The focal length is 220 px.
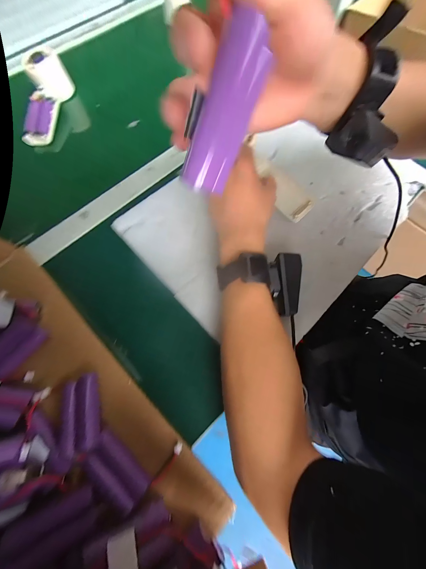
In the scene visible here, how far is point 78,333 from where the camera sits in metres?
0.265

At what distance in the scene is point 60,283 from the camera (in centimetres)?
28.2

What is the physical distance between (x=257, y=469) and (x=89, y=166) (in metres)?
0.719

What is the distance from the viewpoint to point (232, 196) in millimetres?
248

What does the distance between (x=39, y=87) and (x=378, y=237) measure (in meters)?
0.601

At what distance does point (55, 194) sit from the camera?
578 mm

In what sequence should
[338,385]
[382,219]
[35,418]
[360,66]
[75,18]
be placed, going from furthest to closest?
[75,18], [338,385], [382,219], [35,418], [360,66]

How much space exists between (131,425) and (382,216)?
1.321 feet

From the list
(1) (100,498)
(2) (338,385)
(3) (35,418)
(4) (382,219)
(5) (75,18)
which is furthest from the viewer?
(5) (75,18)

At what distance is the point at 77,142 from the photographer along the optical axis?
1.799 ft

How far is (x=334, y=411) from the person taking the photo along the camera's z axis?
13.48 inches

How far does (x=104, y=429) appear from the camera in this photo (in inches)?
8.51

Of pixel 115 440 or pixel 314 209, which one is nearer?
pixel 115 440

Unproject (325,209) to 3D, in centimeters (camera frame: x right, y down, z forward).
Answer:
(16.1, -10.8, 31.3)

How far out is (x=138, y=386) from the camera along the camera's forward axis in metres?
0.242

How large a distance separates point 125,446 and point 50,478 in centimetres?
6.2

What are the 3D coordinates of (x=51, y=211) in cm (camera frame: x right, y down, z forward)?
(-43.6, -19.7, 59.0)

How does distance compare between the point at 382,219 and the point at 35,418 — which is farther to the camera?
the point at 382,219

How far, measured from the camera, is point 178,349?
0.854 ft

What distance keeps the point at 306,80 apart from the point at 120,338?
0.948 feet

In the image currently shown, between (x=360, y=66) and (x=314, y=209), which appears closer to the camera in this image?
(x=360, y=66)

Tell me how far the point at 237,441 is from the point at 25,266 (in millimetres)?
335

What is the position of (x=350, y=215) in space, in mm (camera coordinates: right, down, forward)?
(193, -97, 307)
